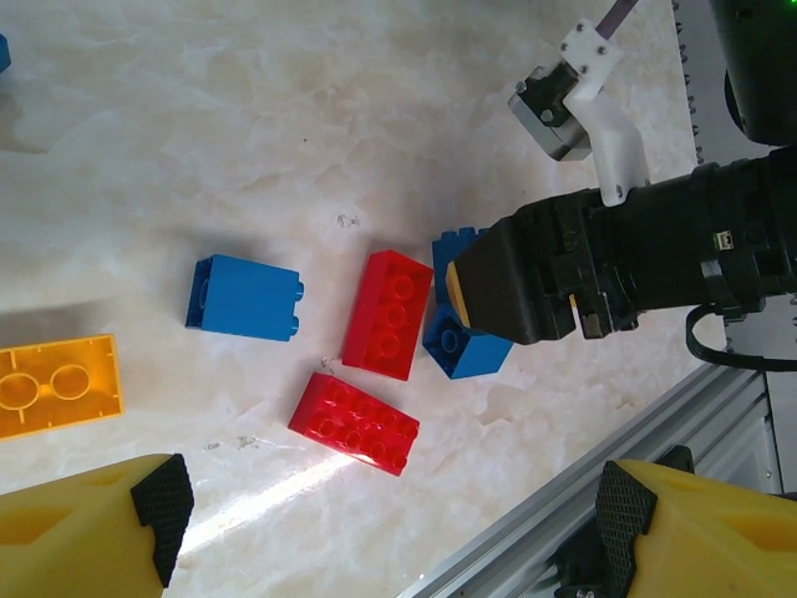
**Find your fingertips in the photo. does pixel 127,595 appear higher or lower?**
Pixel 127,595 is lower in the photo.

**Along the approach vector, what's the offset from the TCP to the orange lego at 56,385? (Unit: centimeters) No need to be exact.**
8 centimeters from the fingertips.

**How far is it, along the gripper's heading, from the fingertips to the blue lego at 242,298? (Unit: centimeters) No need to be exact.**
Around 12 centimeters to go.

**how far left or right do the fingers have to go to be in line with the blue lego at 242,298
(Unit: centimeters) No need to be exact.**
6 centimeters left.

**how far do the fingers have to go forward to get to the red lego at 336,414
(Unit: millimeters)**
It's 125 millimeters.

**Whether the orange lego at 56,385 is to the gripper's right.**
No

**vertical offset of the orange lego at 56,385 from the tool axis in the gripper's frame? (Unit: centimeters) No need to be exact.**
The gripper should go 3 centimeters down.

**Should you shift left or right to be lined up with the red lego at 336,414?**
I'd say left.

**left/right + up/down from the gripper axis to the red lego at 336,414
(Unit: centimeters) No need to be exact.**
The gripper should go 3 centimeters left and 8 centimeters down.

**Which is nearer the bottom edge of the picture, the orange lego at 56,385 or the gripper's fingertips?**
The gripper's fingertips are nearer the bottom of the picture than the orange lego at 56,385.

